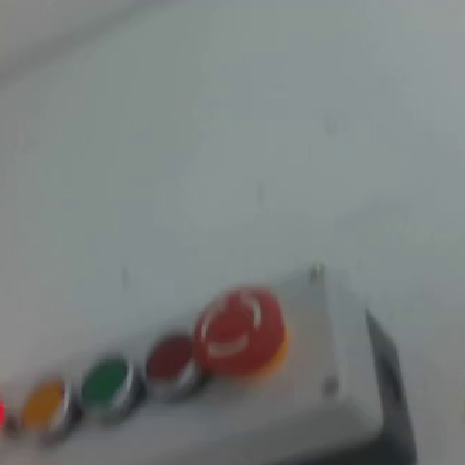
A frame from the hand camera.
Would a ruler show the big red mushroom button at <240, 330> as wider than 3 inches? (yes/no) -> no
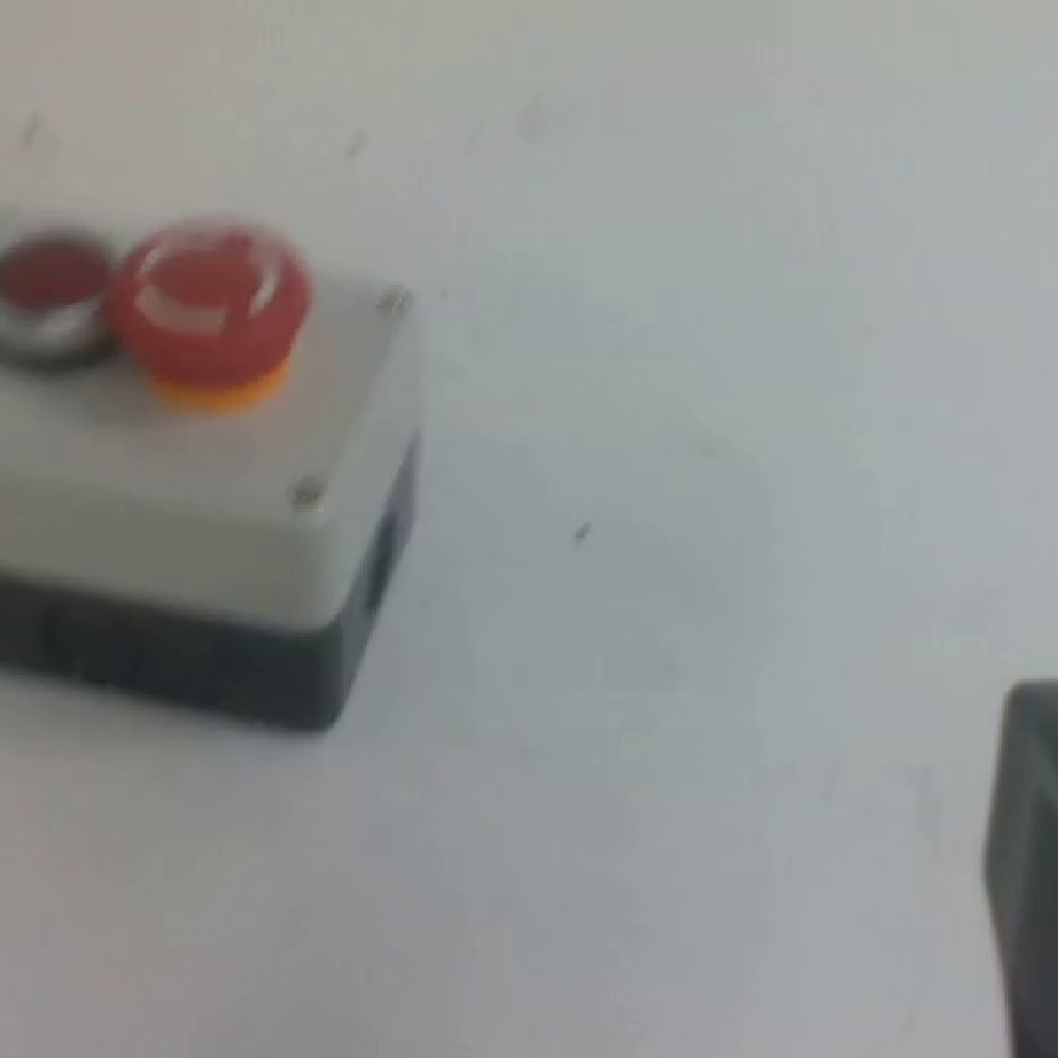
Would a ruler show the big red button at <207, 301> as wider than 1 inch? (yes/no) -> yes
